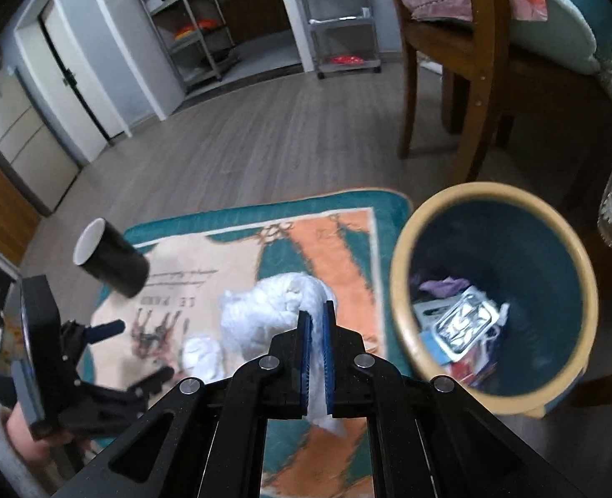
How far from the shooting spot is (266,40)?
228.5cm

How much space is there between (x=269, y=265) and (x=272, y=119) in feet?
2.969

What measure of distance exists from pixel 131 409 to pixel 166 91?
2153 mm

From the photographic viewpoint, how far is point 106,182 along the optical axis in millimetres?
1274

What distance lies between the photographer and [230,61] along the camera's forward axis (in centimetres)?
183.4

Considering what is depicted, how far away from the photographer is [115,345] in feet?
1.002

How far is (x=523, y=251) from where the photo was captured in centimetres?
26.8

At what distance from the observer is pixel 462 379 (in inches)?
11.27

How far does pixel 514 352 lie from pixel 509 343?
0.094ft

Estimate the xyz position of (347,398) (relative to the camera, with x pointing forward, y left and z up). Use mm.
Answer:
(64, -11, -43)

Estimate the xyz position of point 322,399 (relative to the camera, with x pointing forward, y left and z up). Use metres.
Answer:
(0.129, -0.008, -0.086)

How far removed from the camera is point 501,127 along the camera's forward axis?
1.878 ft

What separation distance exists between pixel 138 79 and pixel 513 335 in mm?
2258

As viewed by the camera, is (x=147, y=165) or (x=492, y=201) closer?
(x=492, y=201)

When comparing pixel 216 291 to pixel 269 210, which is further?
pixel 269 210

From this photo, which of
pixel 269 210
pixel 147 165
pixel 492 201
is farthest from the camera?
pixel 147 165

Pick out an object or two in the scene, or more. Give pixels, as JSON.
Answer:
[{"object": "pale grey sleeve", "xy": [0, 445]}]

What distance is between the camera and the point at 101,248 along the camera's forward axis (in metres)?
0.273
